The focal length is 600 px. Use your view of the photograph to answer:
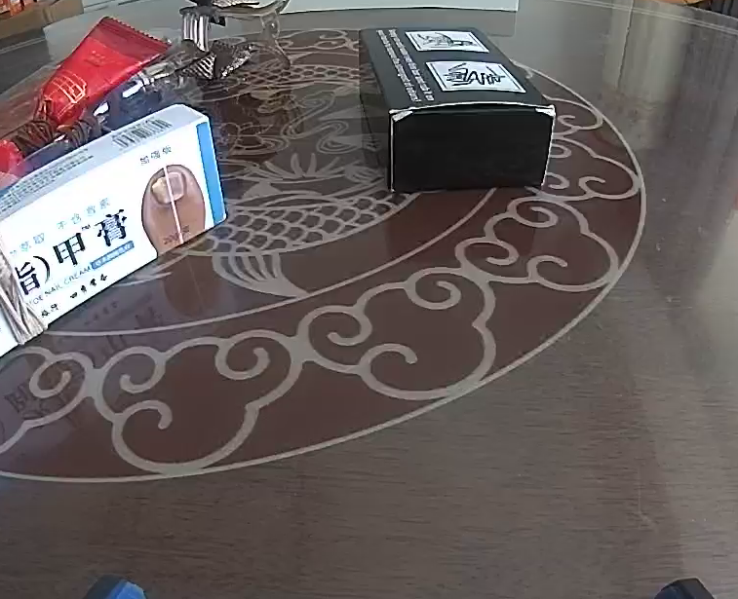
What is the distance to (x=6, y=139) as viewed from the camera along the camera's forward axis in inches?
8.72

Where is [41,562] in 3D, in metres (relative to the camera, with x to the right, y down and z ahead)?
(-0.076, 0.056, 0.112)

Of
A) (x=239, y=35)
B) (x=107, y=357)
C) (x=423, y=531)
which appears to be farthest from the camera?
(x=239, y=35)

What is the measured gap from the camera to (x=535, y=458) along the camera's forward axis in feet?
0.423

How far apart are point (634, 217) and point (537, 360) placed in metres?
0.086

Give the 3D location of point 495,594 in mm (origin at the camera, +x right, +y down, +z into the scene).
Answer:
(25, 57, 106)

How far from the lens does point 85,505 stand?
12.3 cm

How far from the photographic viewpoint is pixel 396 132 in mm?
193

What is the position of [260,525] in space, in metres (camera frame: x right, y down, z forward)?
(-0.023, 0.047, 0.119)

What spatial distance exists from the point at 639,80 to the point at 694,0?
191.5cm

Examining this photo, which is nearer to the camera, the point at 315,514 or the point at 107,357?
the point at 315,514

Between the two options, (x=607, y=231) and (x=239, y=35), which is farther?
(x=239, y=35)

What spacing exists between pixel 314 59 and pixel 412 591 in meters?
0.294

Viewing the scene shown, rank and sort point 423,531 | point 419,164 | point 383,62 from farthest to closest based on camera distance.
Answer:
point 383,62, point 419,164, point 423,531

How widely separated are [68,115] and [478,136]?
17.1 centimetres

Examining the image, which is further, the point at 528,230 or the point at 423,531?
the point at 528,230

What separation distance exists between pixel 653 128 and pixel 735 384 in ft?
0.532

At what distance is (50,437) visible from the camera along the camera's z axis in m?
0.138

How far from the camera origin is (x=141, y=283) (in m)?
0.181

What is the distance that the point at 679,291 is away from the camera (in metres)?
0.171

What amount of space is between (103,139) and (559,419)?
15.4 cm

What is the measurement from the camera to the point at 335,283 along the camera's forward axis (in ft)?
0.576

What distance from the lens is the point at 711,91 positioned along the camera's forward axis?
0.310m
